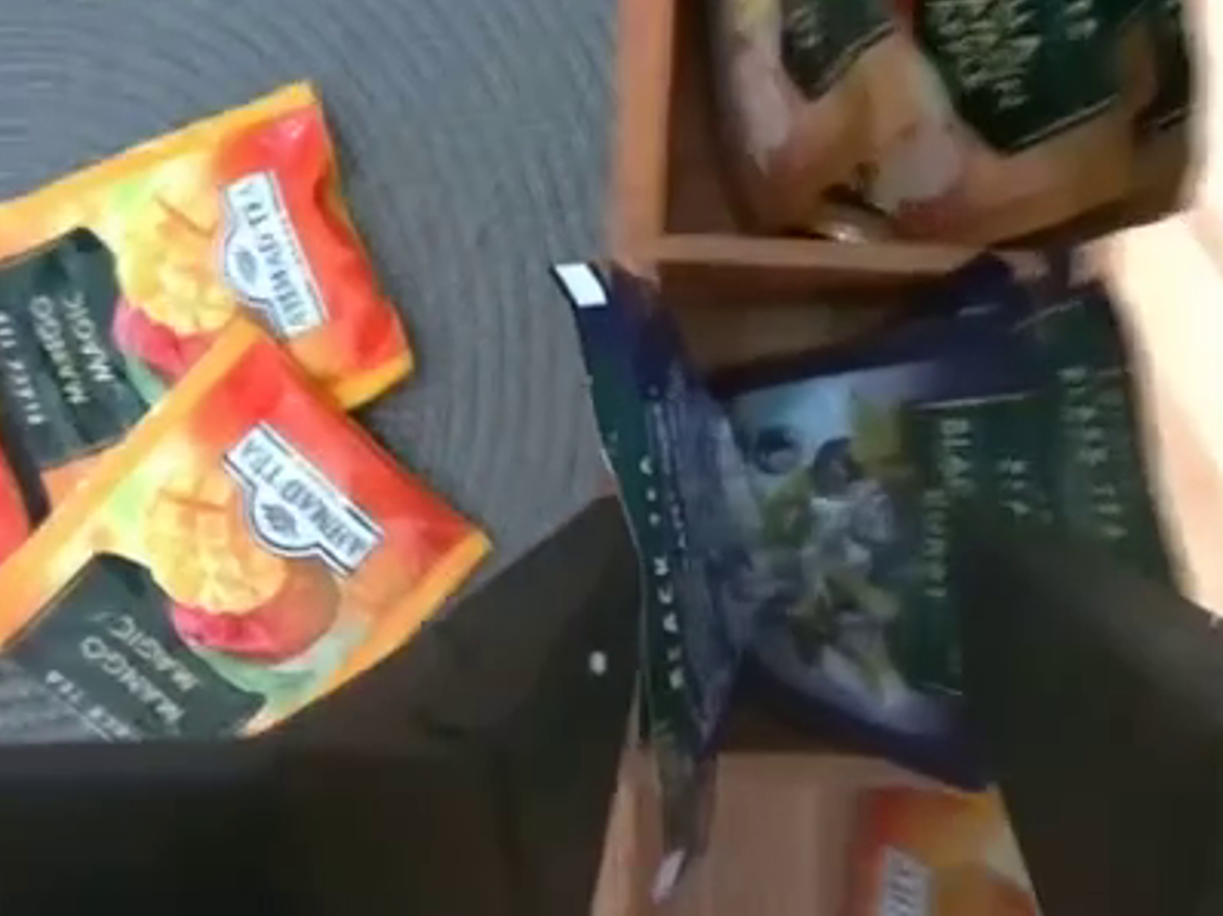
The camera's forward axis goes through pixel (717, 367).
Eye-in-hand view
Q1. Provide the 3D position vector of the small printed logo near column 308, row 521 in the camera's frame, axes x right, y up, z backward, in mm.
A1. [-74, -28, -185]

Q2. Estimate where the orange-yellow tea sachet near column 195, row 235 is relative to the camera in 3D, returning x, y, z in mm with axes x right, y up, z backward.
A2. [-99, 26, -192]

